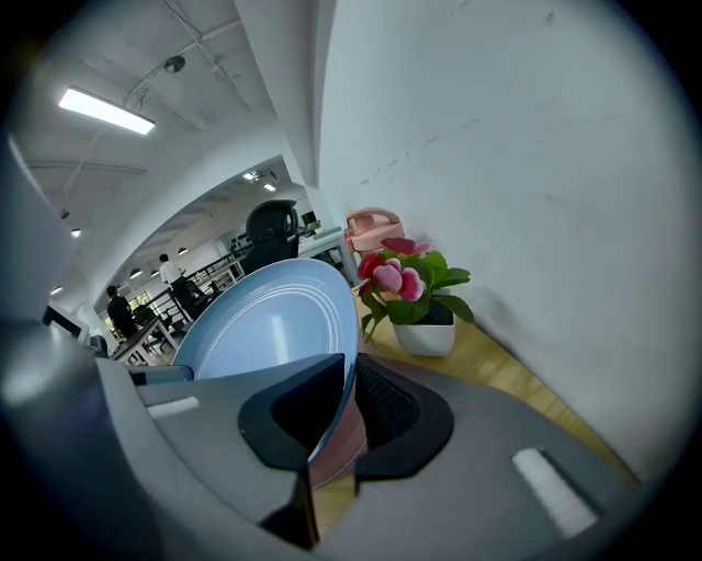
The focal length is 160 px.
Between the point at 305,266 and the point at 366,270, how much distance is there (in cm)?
6.9

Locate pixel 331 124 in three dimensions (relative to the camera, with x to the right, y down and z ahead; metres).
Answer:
(-0.069, -0.506, 0.444)

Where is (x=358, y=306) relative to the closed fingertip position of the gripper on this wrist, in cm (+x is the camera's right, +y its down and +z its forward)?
(2.0, 1.9, 24.1)

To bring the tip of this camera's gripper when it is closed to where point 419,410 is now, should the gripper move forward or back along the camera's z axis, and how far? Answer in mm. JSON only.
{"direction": "back", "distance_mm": 55}

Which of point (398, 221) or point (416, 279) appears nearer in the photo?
point (416, 279)

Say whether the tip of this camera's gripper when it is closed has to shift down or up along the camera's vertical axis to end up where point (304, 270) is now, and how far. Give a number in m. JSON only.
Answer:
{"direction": "up", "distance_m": 0.056}

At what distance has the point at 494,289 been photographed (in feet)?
0.496

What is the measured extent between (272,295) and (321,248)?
42.62 inches

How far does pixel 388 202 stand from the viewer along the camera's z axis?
33.5 centimetres

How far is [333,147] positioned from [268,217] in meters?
0.382

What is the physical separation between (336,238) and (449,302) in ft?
3.793

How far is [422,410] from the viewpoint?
0.051 m

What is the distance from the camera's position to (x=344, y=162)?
510 mm

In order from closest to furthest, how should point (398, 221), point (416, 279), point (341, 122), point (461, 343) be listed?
point (416, 279), point (461, 343), point (398, 221), point (341, 122)

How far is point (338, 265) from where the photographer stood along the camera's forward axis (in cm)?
280.0

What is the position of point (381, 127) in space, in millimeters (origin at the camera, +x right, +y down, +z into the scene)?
(49, -248, 224)

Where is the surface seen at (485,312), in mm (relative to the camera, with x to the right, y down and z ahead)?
(171, 52, 174)

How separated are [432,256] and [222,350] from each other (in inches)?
9.95

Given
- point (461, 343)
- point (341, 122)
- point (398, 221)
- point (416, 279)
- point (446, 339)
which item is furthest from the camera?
point (341, 122)

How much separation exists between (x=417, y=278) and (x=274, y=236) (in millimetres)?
647

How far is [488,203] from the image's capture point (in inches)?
4.79

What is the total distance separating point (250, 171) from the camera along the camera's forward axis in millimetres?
2272

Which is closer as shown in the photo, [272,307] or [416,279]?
[416,279]

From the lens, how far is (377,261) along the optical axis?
16.0 cm

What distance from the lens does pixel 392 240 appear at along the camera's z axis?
143 millimetres

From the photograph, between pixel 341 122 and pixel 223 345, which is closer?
pixel 223 345

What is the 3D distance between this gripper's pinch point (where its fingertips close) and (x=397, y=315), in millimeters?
64
